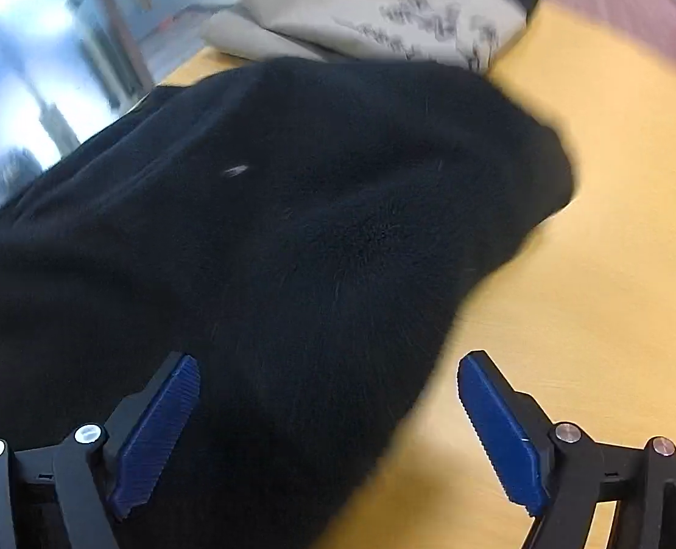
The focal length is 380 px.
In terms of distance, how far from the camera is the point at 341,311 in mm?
154

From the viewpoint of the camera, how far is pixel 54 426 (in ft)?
0.391

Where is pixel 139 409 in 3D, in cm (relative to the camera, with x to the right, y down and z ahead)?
(-4.8, 3.4, 7.8)

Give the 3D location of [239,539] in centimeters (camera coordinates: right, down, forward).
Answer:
(-4.3, 11.9, 13.0)

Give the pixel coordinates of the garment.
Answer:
(237,243)

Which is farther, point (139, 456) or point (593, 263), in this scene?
point (593, 263)

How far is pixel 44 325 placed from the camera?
0.439 ft

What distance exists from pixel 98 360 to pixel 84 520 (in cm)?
11.4

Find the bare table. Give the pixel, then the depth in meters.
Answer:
[621, 249], 0.213 meters

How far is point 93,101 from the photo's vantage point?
1128 millimetres

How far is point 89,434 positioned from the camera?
0.211 feet

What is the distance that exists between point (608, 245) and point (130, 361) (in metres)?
0.300

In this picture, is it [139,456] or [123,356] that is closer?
[139,456]

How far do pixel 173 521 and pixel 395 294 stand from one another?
0.454ft

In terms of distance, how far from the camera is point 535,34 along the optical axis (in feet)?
1.102

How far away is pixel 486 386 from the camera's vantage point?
9.2 cm

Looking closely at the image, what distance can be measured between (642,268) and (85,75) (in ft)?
5.364

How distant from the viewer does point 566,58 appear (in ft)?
1.030
